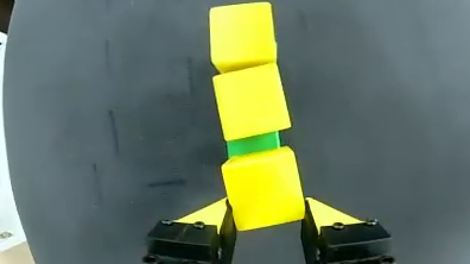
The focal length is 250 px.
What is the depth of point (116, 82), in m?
0.20
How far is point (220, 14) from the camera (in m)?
0.12
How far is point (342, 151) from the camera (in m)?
0.20
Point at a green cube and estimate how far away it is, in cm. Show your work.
Position in the image: (253, 144)
Endpoints: (227, 150), (279, 139)
Apparent size = √((279 − 227)² + (150 − 139)²) = 53 px
Real size ≈ 2.5 cm
Distance = focal length × real size ÷ apparent size = 250 × 2.5 ÷ 53 = 11.8 cm
